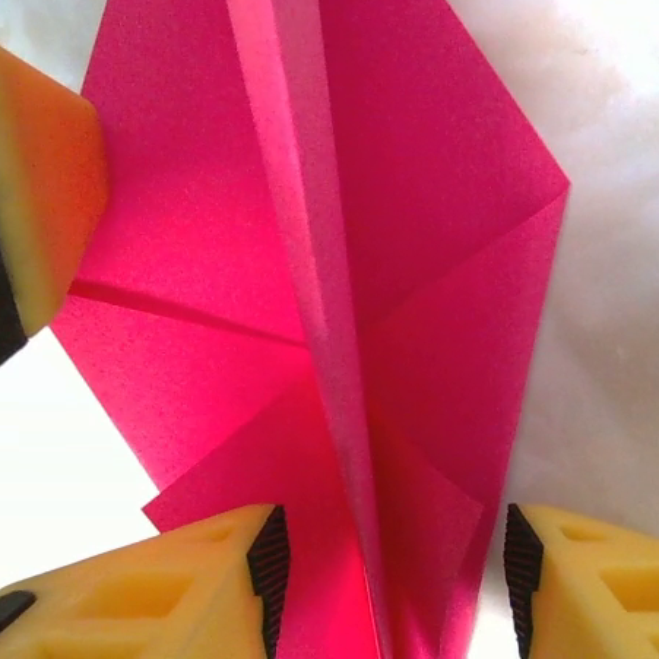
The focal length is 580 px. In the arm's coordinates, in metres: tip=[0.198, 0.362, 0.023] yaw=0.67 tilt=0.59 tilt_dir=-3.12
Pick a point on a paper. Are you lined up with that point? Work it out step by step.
Paper: at (352, 170)
Spot straight below the gripper: (414, 515)
Error right in the picture ≈ -0.010 m
Error up in the picture ≈ 0.059 m
Picture right, in the arm's axes = (cos(yaw), sin(yaw)) = (cos(0.67), sin(0.67)) = (0.784, 0.621)
Picture up, in the arm's axes = (-sin(yaw), cos(yaw)) = (-0.621, 0.784)
Move = error right · picture right + error up · picture up = -0.010 · (0.784, 0.621) + 0.059 · (-0.621, 0.784) = (-0.044, 0.040) m
Goal = tip + move = (0.198, 0.362) + (-0.044, 0.040) = (0.154, 0.402) m
Distance to move = √((-0.044)² + 0.040²) = 0.059 m
Lined up (within 0.02 m)? 0.059 ≥ 0.02, so no
